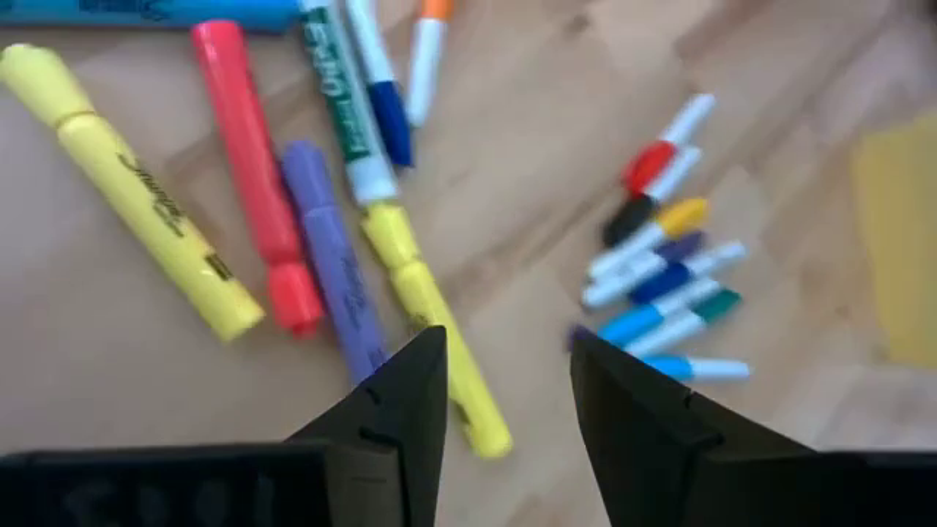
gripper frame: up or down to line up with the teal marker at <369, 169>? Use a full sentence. For pointing at the teal marker at <369, 169>, the required vertical shift in the gripper's frame is up.
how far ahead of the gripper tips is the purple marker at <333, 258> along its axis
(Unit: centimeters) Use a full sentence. Ignoring sideways offset, the purple marker at <333, 258> is ahead of the fingertips along the gripper's pointing direction by 8 cm.
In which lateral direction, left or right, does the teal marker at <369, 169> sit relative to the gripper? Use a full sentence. From the hand's current position, the teal marker at <369, 169> is to the left.
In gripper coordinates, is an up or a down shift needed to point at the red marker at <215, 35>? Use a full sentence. For pointing at the red marker at <215, 35>, the required vertical shift in the tool frame is up.
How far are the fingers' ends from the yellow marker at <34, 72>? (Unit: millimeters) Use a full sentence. The distance from the fingertips to the yellow marker at <34, 72> is 184 mm.
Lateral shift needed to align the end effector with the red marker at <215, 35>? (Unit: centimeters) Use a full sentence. The lateral offset of the red marker at <215, 35> from the gripper fingertips is 11 cm left.
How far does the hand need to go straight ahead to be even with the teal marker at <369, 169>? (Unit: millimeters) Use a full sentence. The approach-axis offset between the TCP and the teal marker at <369, 169> is 101 mm.
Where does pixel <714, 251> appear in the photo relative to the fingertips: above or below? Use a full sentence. Pixel <714, 251> appears above the fingertips in the photo.
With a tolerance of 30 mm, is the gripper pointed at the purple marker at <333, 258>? no
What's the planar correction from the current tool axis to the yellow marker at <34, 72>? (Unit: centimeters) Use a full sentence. Aligning the claw with the yellow marker at <34, 72> in the gripper frame takes 16 cm left and 6 cm up.
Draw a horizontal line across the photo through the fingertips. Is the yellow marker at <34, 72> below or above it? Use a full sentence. The yellow marker at <34, 72> appears above the fingertips in the photo.
